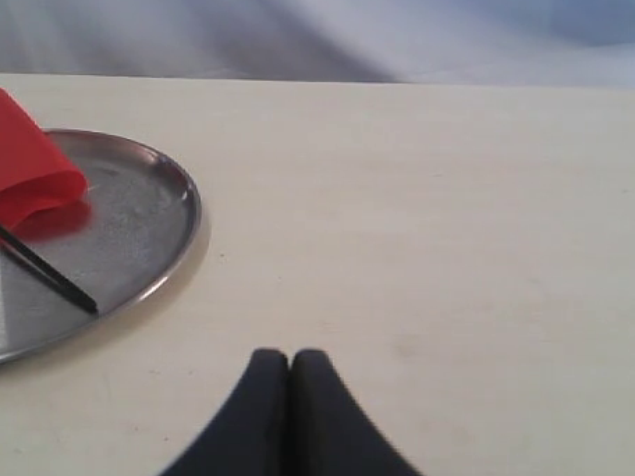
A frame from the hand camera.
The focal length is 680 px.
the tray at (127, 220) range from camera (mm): 442
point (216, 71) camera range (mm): 821
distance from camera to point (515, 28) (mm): 778
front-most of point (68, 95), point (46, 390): point (46, 390)
